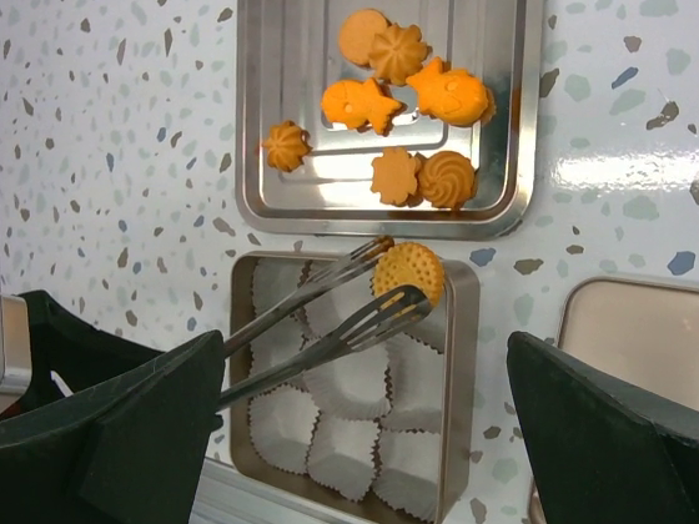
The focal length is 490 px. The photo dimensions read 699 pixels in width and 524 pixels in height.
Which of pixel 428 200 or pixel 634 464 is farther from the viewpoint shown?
pixel 428 200

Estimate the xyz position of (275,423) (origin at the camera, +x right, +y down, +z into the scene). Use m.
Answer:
(-0.067, 0.145, 0.438)

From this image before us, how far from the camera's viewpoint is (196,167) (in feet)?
1.607

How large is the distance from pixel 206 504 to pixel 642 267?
456mm

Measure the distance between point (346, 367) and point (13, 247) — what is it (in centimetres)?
54.1

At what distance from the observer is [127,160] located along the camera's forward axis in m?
0.544

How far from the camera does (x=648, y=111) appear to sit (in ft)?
0.951

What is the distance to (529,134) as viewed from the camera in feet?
1.046

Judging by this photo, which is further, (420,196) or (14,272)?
(14,272)

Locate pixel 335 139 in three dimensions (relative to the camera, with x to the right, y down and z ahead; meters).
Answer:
(-0.011, -0.100, 0.406)

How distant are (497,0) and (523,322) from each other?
22.0cm

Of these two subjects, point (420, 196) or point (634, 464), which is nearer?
point (634, 464)

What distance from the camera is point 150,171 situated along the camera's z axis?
52.5 cm

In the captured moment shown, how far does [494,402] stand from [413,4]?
0.296m

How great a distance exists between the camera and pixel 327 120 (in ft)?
1.342

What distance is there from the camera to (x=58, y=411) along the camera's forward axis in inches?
3.44

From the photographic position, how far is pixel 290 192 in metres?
0.431

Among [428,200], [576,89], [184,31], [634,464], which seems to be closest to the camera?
[634,464]

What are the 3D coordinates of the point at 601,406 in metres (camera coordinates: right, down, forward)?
(0.046, 0.026, 0.087)

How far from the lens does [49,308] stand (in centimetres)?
24.3

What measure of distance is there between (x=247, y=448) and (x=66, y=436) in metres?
0.368

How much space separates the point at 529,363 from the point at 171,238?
0.452 m

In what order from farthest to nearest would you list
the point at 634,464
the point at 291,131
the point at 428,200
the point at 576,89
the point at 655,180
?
1. the point at 291,131
2. the point at 428,200
3. the point at 576,89
4. the point at 655,180
5. the point at 634,464
